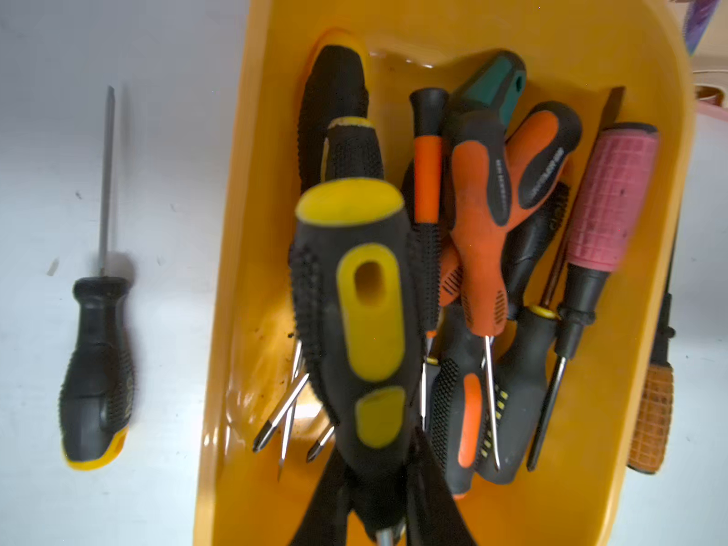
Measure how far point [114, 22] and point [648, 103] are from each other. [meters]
0.223m or so.
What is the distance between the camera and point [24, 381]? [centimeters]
Around 14.5cm.
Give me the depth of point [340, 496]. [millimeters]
About 68mm.
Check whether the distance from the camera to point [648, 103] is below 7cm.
no
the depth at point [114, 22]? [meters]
It's about 0.134m away.
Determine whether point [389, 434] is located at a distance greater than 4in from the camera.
no
